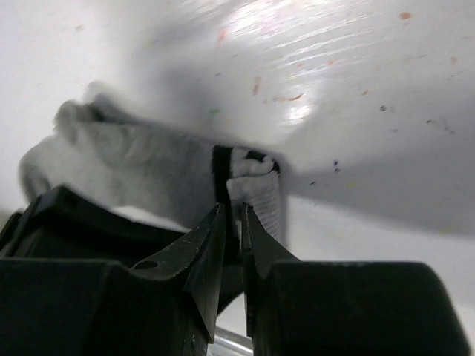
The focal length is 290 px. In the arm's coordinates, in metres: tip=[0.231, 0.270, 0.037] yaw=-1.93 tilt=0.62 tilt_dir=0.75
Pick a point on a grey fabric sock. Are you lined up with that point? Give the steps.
Grey fabric sock: at (167, 172)
Spot straight below the gripper: (245, 200)
Error right in the image ≈ -0.063 m
Error up in the image ≈ -0.006 m (as if seen from straight overhead; perspective puts the point's pixel above the landing spot)
Image right, in the arm's axes = (cos(yaw), sin(yaw)) = (cos(-1.93), sin(-1.93)) = (-0.352, -0.936)
Image up, in the arm's axes = (-sin(yaw), cos(yaw)) = (0.936, -0.352)
Move = error right · image right + error up · image up = -0.063 · (-0.352, -0.936) + (-0.006) · (0.936, -0.352) = (0.017, 0.061) m
New position = tip + move = (0.231, 0.270) + (0.017, 0.061) = (0.248, 0.331) m
Length of the move = √(0.017² + 0.061²) = 0.063 m
Lined up (within 0.02 m)? 0.063 ≥ 0.02, so no
